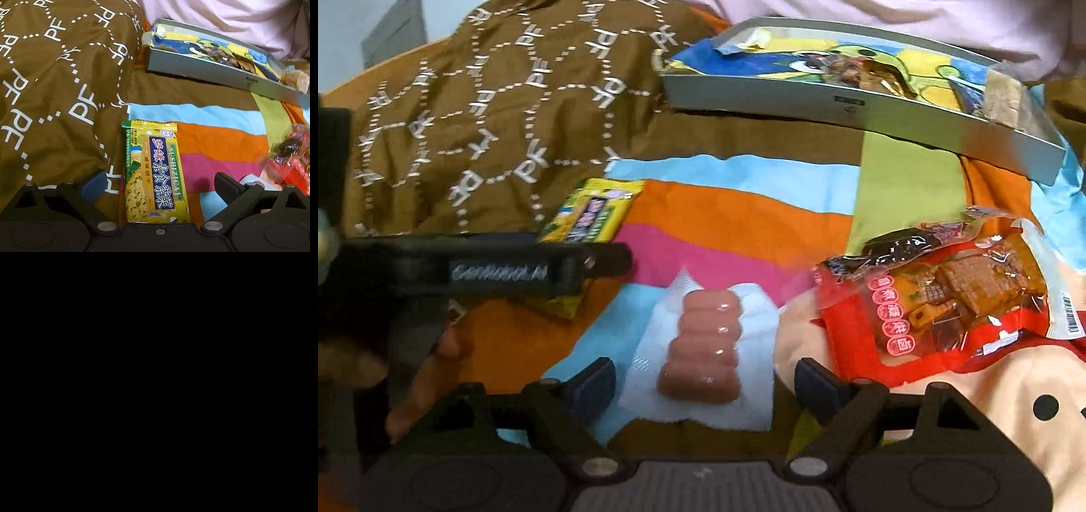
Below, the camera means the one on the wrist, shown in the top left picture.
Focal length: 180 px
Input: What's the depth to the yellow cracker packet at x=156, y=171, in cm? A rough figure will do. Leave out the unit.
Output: 15
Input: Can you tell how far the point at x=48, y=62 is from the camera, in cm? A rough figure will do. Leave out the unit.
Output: 17
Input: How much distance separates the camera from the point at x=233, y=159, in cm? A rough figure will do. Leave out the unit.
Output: 19
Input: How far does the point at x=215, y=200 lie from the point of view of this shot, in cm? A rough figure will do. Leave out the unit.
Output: 15
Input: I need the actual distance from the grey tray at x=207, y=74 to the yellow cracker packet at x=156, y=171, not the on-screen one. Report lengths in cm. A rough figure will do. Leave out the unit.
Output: 18
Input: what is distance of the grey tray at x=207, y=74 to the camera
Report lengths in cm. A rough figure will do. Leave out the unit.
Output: 26
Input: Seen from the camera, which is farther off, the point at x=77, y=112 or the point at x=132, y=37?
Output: point at x=132, y=37
